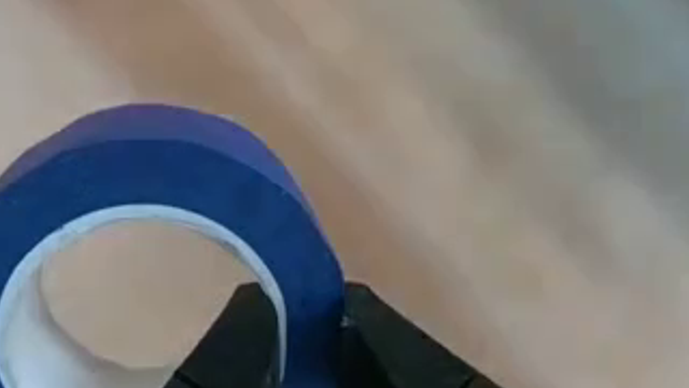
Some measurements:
Tell me the distance from the viewpoint to the point at <666, 225>. Round it. Reply in plain English. Answer: It's about 21 centimetres away.
farther from camera: the point at <384, 199> than the point at <29, 382>? True or false? Answer: True
How much distance separates the camera from the point at <263, 367>? Round it. Reply in plain English. Answer: 8 centimetres.
Estimate the distance from the camera to the point at <420, 151>. Round it. Reply in plain English. Answer: Depth: 20 centimetres.
